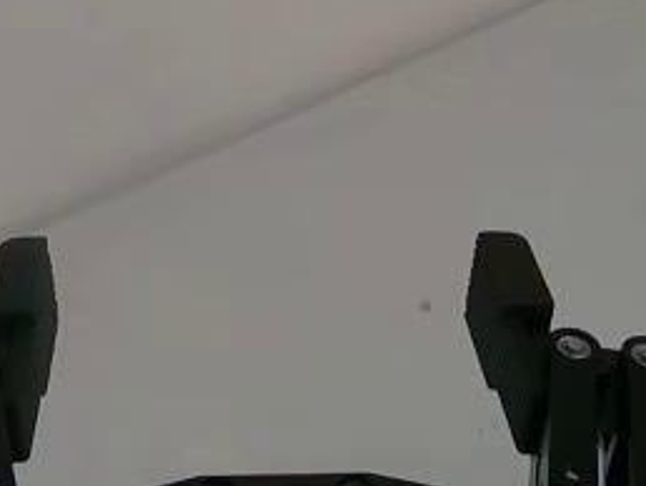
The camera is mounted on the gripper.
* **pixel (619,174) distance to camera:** 49.2 centimeters
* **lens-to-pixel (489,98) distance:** 55.9 centimeters
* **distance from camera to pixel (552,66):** 58.4 centimeters
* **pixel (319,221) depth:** 47.7 centimeters
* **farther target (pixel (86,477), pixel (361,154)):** pixel (361,154)
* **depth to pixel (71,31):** 44.6 centimeters
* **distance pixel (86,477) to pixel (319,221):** 17.5 centimeters
